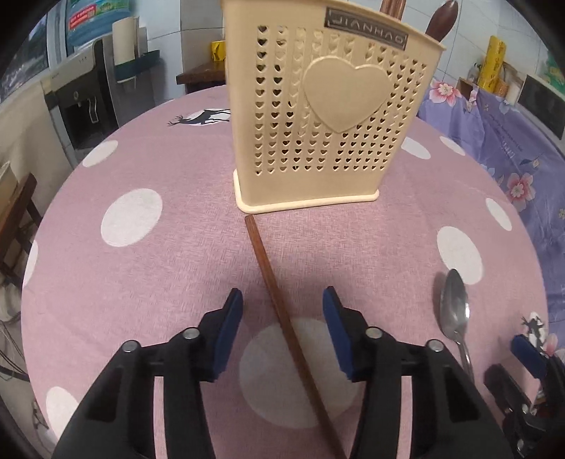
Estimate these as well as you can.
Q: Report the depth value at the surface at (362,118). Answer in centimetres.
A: Around 11.6 centimetres.
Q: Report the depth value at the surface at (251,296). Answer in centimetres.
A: Around 13.1 centimetres.
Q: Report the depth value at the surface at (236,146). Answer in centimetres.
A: Around 12.4 centimetres.
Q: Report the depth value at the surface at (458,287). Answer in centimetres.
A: Around 11.9 centimetres.
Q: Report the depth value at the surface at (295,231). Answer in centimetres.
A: Around 16.3 centimetres.
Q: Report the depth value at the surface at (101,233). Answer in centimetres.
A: Around 14.7 centimetres.
